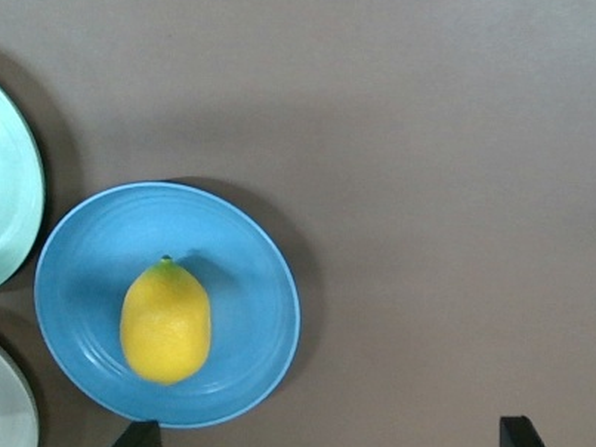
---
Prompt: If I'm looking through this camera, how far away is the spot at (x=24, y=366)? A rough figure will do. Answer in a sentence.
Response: The camera is separated from the spot at (x=24, y=366) by 0.49 meters.

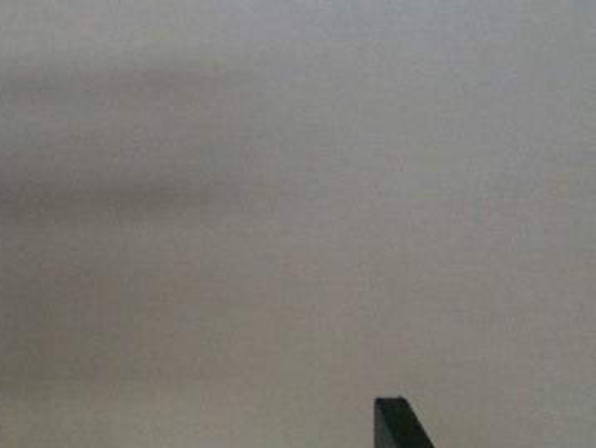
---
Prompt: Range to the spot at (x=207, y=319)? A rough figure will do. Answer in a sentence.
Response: The estimated depth of the spot at (x=207, y=319) from the camera is 0.65 meters.

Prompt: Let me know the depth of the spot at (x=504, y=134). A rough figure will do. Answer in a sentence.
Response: Seen from the camera, the spot at (x=504, y=134) lies at a depth of 0.60 meters.

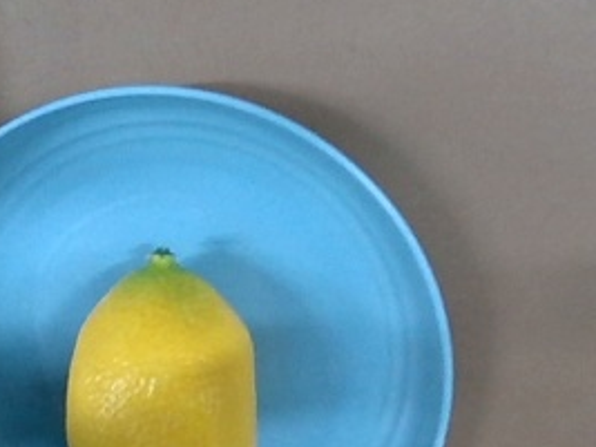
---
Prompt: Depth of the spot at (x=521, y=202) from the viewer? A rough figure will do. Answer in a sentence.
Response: The spot at (x=521, y=202) sits 0.30 meters from the camera.

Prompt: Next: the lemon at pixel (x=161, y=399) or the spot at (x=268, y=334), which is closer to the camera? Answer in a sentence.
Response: Of the lemon at pixel (x=161, y=399) and the spot at (x=268, y=334), the shallower in depth is the lemon at pixel (x=161, y=399).

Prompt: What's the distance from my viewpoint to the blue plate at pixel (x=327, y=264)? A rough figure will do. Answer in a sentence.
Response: The blue plate at pixel (x=327, y=264) sits 0.30 meters from the camera.

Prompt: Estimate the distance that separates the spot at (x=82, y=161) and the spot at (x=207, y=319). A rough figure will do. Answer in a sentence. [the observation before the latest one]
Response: The straight-line distance between the spot at (x=82, y=161) and the spot at (x=207, y=319) is 0.20 meters.

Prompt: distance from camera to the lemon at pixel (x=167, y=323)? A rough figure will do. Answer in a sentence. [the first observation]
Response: Judging by eye, the lemon at pixel (x=167, y=323) is 0.39 meters from the camera.

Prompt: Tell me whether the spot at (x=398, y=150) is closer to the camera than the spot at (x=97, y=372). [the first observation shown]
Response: yes

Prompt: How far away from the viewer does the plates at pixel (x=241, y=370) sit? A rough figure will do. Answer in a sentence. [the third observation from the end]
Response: The distance from the camera to the plates at pixel (x=241, y=370) is 0.45 meters.

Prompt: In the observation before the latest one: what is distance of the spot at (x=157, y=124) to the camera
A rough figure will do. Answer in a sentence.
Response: Relative to the camera, the spot at (x=157, y=124) sits at a depth of 0.57 meters.

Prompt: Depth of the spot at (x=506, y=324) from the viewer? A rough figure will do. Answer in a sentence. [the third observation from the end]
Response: The spot at (x=506, y=324) appears at a camera distance of 0.42 meters.

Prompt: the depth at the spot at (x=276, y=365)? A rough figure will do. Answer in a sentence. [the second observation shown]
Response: Along the camera's viewing axis, the spot at (x=276, y=365) is 0.67 meters out.

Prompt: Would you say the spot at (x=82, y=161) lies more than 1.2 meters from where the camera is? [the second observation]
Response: no

